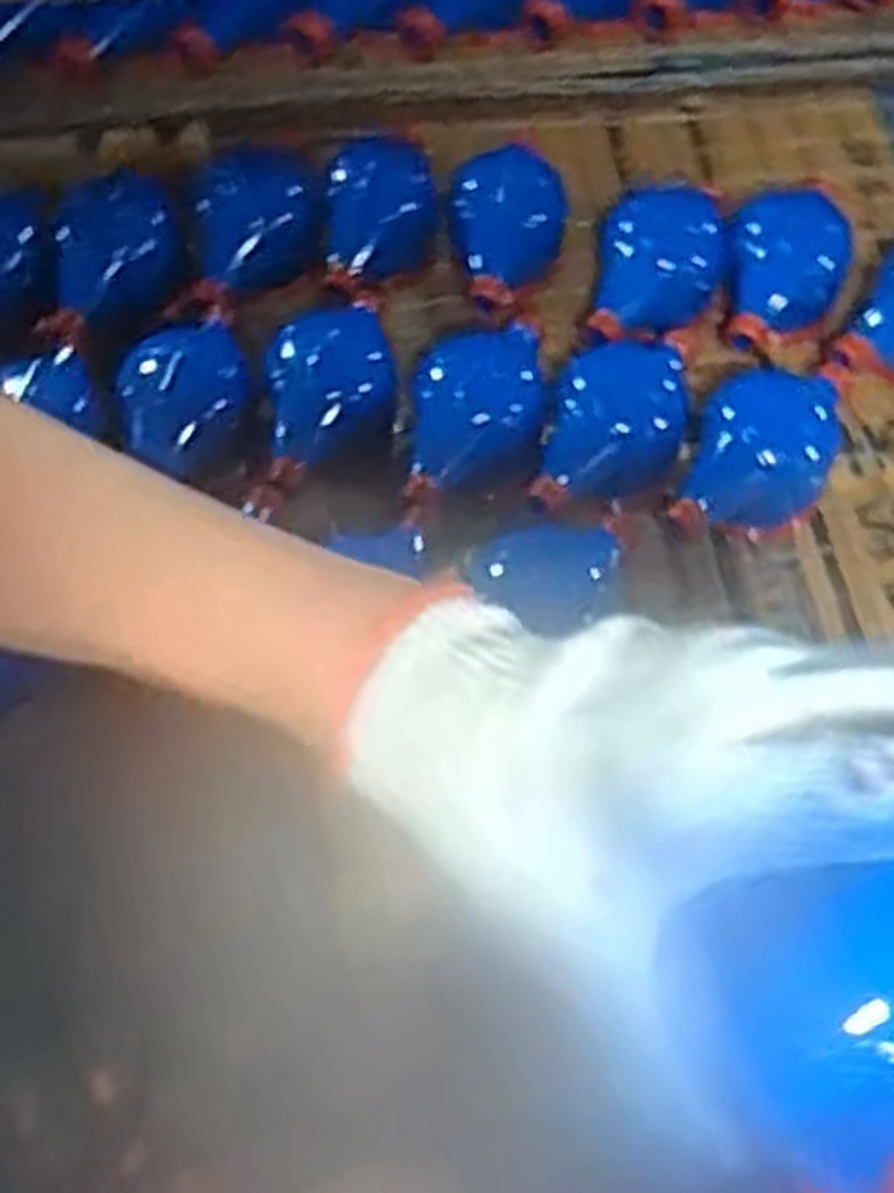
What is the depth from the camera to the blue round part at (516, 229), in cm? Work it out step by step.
Edges: (509, 143), (510, 293)
Real size across the view: about 10.5 cm
Size in pixels = sqrt((510 - 509)^2 + (293 - 143)^2) = 150 px
Focal length: about 1250 px
Distance from the camera = focal length * real size / size in pixels = 1250 * 10.5 / 150 = 87.5 cm
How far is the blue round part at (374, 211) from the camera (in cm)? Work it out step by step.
Edges: (375, 136), (375, 285)
Real size across the view: about 10.4 cm
Size in pixels = 285 - 136 = 149 px
Distance from the camera = focal length * real size / size in pixels = 1250 * 10.4 / 149 = 87.2 cm
